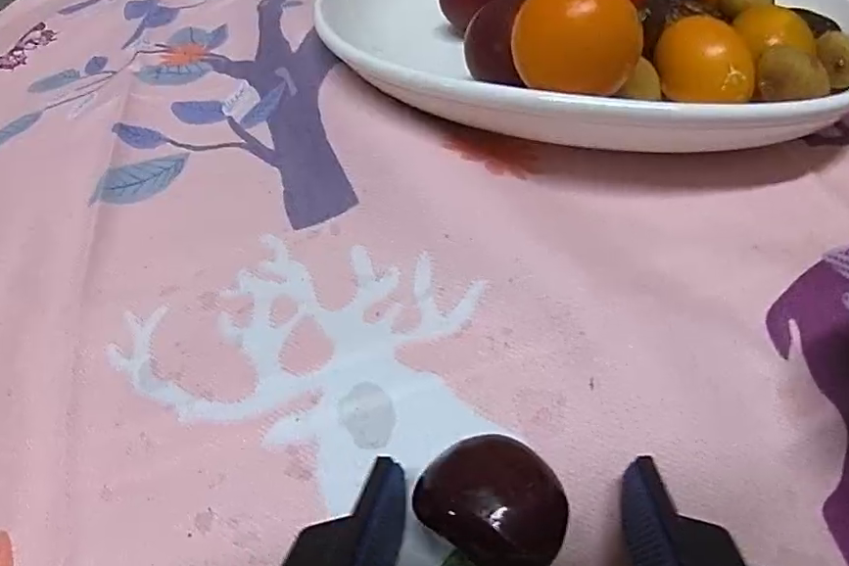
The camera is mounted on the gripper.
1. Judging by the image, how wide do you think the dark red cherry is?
About 2.8 cm.
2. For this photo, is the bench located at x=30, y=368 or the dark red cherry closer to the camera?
The dark red cherry.
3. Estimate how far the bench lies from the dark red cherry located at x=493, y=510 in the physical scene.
About 14.7 cm.
